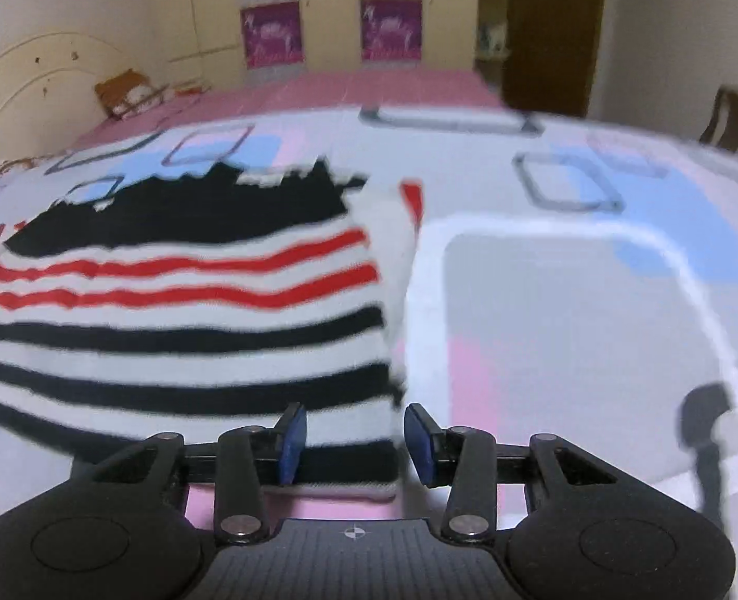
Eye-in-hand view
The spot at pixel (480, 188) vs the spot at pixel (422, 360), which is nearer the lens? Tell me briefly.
Going with the spot at pixel (422, 360).
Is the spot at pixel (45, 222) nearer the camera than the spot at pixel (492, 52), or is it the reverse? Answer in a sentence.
The spot at pixel (45, 222) is closer.
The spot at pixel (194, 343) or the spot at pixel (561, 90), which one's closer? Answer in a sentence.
The nearer one is the spot at pixel (194, 343).
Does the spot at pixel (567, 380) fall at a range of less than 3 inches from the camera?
No.
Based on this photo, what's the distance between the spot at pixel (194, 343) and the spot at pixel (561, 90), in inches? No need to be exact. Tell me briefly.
137 inches or so.
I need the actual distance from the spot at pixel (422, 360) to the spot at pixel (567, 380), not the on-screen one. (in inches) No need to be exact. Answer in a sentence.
I'd say 3 inches.
